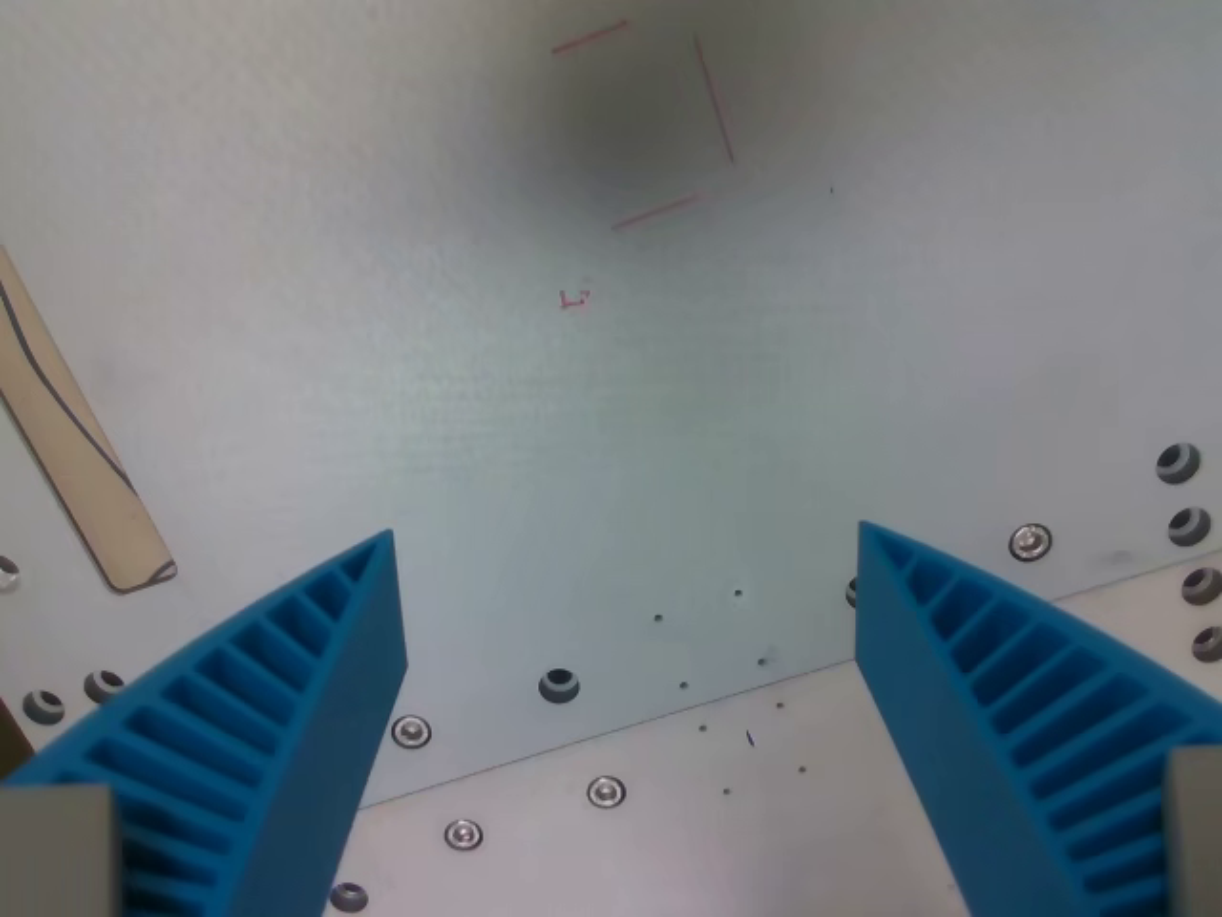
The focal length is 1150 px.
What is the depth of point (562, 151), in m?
0.308
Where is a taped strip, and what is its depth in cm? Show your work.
Location: (77, 461)
Edges: (27, 443), (91, 408)
Span in pixels = √((91 - 27)² + (443 - 408)²) = 73 px
Physical span ≈ 2.2 cm
Distance from the camera = focal length × physical span / span in pixels = 1150 × 2.2 / 73 = 34.7 cm
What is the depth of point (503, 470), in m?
0.347
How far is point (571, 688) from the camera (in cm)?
37.9
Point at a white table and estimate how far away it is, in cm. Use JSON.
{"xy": [573, 442], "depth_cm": 34.3}
